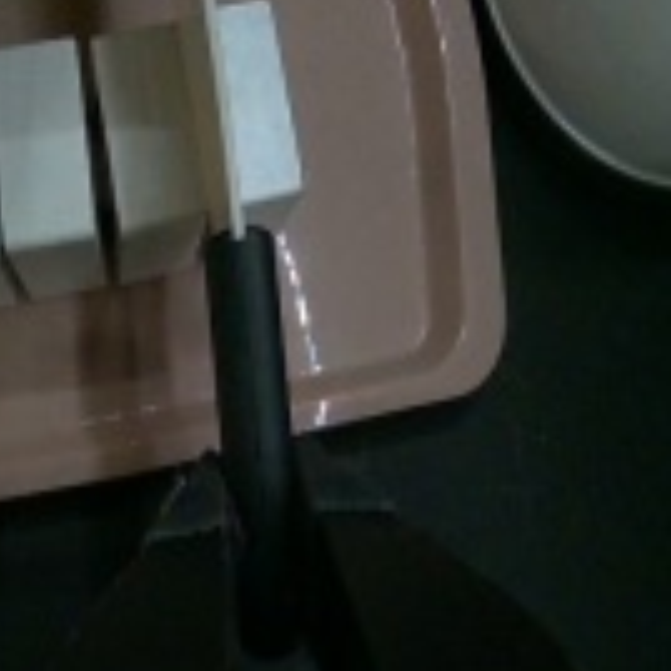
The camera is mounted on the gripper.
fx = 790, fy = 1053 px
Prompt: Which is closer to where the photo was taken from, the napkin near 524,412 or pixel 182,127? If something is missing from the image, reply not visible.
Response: not visible

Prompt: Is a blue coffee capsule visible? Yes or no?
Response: No

